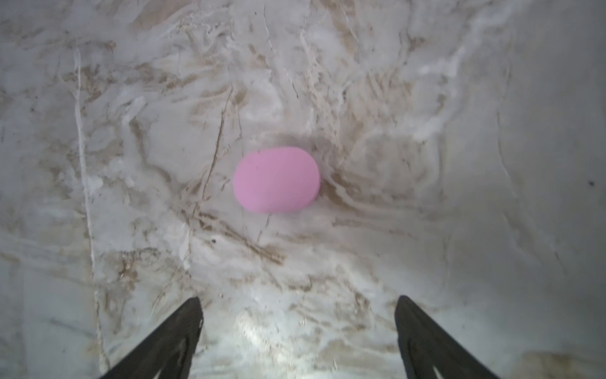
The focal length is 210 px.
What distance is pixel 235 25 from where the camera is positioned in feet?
0.605

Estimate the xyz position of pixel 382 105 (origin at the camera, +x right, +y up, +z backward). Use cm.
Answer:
(6.2, 5.7, -15.6)

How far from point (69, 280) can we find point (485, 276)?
33.0 centimetres

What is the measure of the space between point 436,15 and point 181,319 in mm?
233

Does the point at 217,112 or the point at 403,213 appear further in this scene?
the point at 217,112

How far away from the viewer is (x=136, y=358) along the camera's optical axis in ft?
0.204

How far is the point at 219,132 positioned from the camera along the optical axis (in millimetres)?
177

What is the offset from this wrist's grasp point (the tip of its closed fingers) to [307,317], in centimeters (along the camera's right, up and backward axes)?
(0.6, -3.6, -5.6)

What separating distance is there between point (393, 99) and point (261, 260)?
149 millimetres

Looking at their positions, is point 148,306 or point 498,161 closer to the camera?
point 498,161

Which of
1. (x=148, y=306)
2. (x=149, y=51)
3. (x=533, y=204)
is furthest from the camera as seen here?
(x=149, y=51)

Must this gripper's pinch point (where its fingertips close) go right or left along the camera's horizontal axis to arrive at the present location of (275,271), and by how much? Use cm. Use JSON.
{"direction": "left", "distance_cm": 1.8}

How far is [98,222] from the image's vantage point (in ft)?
0.622

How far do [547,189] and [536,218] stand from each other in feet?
0.061

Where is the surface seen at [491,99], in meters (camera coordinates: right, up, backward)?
(0.132, 0.057, -0.144)

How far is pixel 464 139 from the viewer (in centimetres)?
14.5

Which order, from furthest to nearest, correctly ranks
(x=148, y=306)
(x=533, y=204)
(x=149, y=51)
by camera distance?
(x=149, y=51) → (x=148, y=306) → (x=533, y=204)

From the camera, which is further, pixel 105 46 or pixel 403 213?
pixel 105 46

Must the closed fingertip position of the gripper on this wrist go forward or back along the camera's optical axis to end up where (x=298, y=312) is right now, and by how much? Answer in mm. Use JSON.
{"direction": "forward", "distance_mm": 57}

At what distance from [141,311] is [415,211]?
22.6 centimetres

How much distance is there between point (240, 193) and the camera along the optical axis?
14.4 centimetres

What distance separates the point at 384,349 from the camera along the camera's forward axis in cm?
14.1

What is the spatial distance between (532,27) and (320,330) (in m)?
0.243

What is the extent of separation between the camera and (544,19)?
143 mm

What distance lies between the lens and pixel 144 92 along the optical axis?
19.4 centimetres

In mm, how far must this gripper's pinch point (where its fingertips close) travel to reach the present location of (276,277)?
66

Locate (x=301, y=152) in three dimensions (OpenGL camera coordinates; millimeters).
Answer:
(2, 22, -139)
